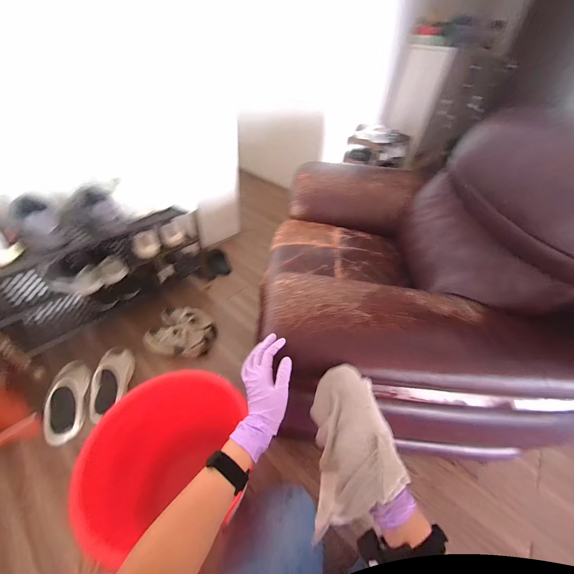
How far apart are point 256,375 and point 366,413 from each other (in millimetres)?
182

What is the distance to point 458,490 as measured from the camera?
82.9cm

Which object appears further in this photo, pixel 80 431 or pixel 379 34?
pixel 379 34

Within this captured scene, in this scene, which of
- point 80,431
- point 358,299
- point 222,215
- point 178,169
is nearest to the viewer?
point 358,299

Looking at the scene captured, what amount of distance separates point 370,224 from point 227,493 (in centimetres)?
116.1

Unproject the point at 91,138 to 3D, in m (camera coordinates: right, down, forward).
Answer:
(-0.885, -0.673, 1.172)

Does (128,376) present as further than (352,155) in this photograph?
No

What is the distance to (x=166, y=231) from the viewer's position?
112.2cm

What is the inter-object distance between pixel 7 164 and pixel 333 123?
2079 mm

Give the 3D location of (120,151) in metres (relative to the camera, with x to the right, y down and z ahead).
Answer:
(-0.802, -0.653, 1.245)

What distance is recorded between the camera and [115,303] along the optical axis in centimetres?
110.3

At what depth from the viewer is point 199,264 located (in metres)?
1.418

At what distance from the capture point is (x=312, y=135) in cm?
216.1

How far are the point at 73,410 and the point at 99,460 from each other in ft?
1.502

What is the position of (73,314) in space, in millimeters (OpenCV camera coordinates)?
(-926, 117, 1119)

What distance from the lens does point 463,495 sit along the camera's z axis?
822 millimetres

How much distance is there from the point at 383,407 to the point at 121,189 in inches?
55.60

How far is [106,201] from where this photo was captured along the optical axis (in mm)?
926

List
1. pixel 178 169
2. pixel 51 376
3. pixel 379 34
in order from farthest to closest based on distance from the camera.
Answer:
pixel 379 34, pixel 178 169, pixel 51 376

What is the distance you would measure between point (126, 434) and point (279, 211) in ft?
6.368

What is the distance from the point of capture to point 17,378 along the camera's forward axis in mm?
876

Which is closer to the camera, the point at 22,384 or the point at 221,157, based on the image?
the point at 22,384

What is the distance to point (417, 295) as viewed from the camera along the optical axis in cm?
68.6
